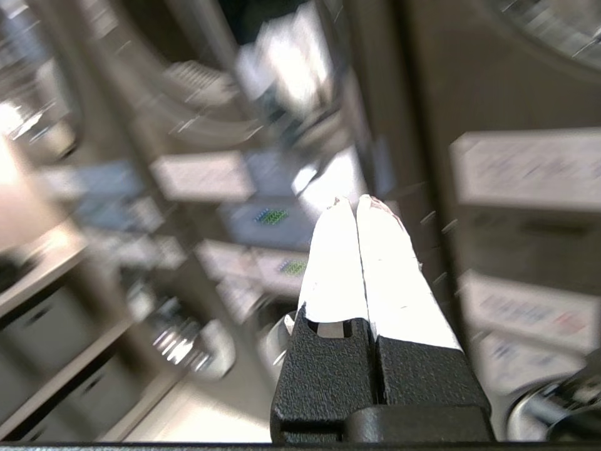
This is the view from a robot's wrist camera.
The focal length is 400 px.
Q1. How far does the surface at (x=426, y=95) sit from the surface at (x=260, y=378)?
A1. 1.2 m

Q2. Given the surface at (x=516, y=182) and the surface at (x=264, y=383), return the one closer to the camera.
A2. The surface at (x=516, y=182)

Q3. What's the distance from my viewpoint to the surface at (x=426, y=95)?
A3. 0.5 m

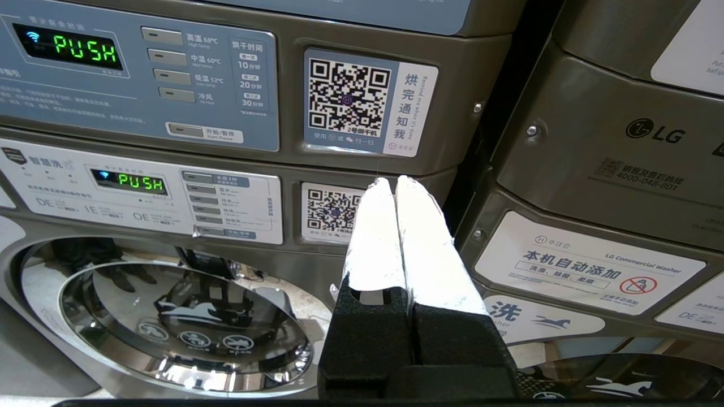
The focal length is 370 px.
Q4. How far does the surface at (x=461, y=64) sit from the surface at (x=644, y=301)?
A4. 0.3 m

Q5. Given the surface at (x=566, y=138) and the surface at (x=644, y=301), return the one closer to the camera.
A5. The surface at (x=566, y=138)

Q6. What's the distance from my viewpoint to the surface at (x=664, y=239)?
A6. 0.3 m

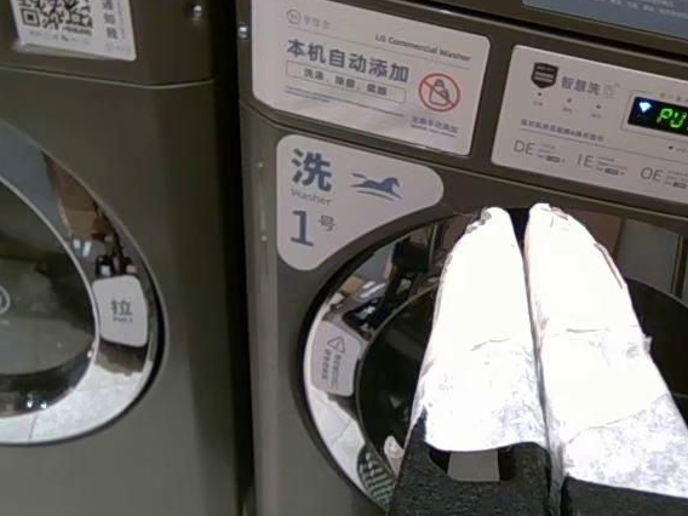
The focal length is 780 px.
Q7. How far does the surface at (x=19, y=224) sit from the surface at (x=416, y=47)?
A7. 0.5 m

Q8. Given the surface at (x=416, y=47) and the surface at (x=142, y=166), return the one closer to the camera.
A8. The surface at (x=416, y=47)

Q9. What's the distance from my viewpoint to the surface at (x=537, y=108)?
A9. 0.6 m

